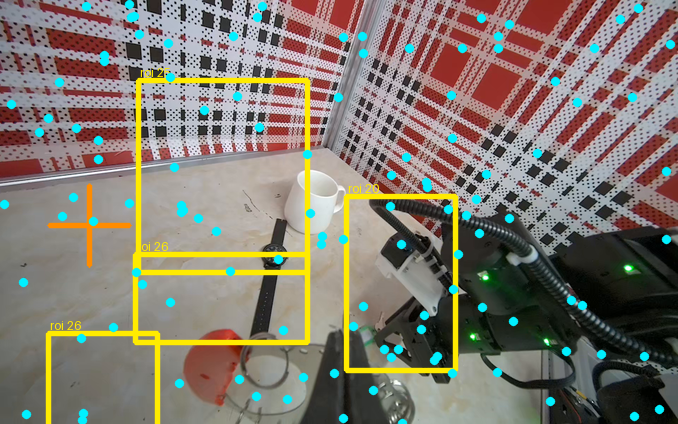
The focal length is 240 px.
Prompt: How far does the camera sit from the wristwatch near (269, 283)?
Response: 356 millimeters

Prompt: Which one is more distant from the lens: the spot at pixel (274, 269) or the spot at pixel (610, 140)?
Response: the spot at pixel (610, 140)

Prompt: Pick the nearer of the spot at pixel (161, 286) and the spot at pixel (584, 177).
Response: the spot at pixel (161, 286)

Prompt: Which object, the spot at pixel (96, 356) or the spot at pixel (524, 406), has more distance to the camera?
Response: the spot at pixel (524, 406)

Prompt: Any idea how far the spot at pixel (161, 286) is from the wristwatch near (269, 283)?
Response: 132 millimeters

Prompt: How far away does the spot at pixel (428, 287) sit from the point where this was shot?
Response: 262 millimeters

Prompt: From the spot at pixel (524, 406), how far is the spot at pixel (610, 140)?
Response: 462 millimeters

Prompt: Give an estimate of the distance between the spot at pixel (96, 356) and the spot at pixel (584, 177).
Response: 785 millimeters

